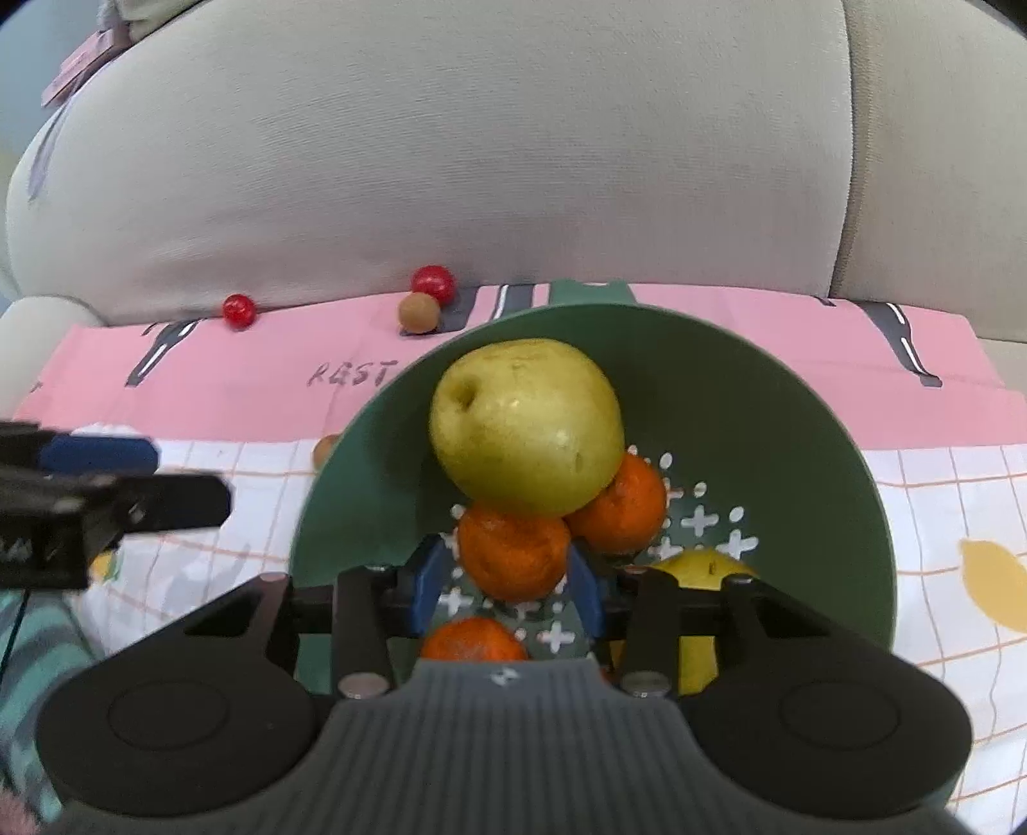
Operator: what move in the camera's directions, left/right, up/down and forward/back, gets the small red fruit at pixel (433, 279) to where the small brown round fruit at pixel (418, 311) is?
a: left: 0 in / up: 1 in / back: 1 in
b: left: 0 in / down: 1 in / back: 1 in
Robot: b
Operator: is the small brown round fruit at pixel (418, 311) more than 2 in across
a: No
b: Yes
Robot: a
